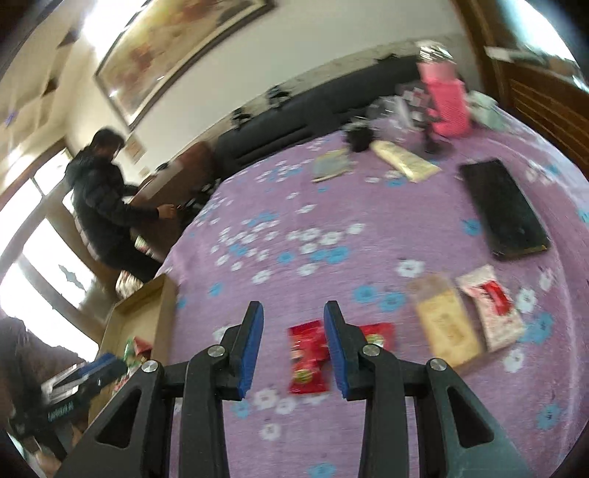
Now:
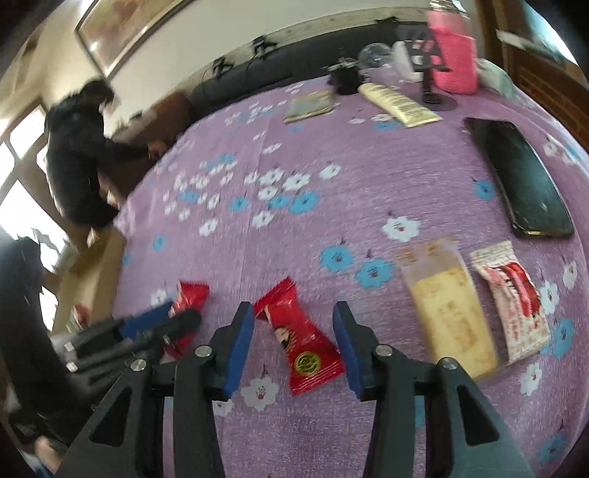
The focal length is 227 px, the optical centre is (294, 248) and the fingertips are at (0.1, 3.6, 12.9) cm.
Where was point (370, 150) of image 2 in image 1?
[385, 207]
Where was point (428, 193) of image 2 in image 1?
[429, 238]
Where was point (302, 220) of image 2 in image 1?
[337, 268]
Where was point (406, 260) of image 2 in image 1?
[413, 290]
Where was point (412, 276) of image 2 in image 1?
[417, 300]
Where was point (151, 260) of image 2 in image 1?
[209, 304]
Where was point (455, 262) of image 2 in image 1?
[447, 287]
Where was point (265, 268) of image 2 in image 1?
[313, 306]
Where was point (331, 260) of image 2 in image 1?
[360, 296]
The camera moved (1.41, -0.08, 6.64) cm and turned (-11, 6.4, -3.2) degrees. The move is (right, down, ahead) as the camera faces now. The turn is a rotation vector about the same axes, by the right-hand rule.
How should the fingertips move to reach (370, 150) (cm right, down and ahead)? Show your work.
Same point in image 1: (385, 207)
Lens distortion: too large to triangulate
Depth by eye ≈ 20.6 cm
Right of the camera ≈ 7.8 cm
Down from the camera ≈ -10.0 cm
Offset = (right, down, depth) - fingertips = (7.8, -10.0, 20.6) - (0.1, 3.6, 12.9) = (7.7, -13.6, 7.7) cm
If I closed now, would that point be between the fingertips? no
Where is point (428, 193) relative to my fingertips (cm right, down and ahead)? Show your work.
Same point in image 1: (429, 238)
Lens distortion: noticeable, but triangulation still works here
Corrected for the turn = (429, 238) rotated by (11, -6.4, 3.2) degrees = (401, 202)
Shift in x = 401 - 428 = -27 px
Pixels from centre = 401 - 294 = 107 px
Depth = (focal length * move right - pixels from centre * move ahead) / shift = (227 * 1.41 - 107 * 6.64) / (-27) = (320.07 - 710.48) / (-27) = -390.41 / (-27) = 14.5 cm
Right of the camera ≈ 10.1 cm
Down from the camera ≈ -4.1 cm
Offset = (right, down, depth) - fingertips = (10.1, -4.1, 14.5) - (0.1, 3.6, 12.9) = (10.0, -7.7, 1.6) cm
If I closed now, would that point be between the fingertips? no
